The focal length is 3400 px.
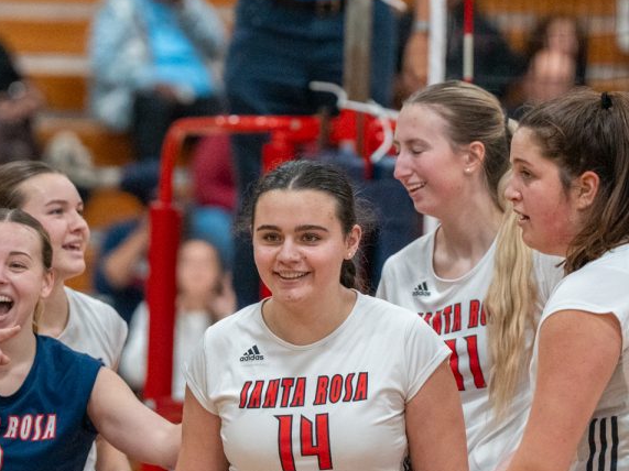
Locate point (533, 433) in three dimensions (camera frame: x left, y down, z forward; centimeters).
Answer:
(-42, 38, 648)

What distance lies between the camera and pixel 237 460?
7043 millimetres

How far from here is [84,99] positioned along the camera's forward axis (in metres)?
21.7

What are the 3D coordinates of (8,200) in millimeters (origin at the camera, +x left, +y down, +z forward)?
(800, -91, 8880)

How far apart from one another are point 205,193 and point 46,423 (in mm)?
10466

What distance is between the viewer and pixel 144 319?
16.7 metres

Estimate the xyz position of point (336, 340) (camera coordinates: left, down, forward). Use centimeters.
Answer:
(-5, 22, 706)

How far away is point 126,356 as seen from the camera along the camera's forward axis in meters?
16.6

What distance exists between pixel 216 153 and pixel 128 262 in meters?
1.32

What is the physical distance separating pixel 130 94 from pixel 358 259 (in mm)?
12005

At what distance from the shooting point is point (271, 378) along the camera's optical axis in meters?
7.01

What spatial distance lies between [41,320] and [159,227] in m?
2.54

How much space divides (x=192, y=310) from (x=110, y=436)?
8.46 meters

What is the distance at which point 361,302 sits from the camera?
23.7 ft

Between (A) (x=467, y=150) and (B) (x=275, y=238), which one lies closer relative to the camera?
(B) (x=275, y=238)

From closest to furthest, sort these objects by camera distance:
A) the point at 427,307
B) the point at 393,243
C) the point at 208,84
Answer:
the point at 427,307
the point at 393,243
the point at 208,84

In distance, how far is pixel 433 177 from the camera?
835 cm

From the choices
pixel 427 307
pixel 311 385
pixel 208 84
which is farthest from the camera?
pixel 208 84

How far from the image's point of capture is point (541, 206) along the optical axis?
6883 mm

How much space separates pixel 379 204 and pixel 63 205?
1789mm

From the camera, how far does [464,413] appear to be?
8.12 m

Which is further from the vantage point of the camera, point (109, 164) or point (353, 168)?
point (109, 164)

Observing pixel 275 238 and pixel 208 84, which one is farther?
pixel 208 84
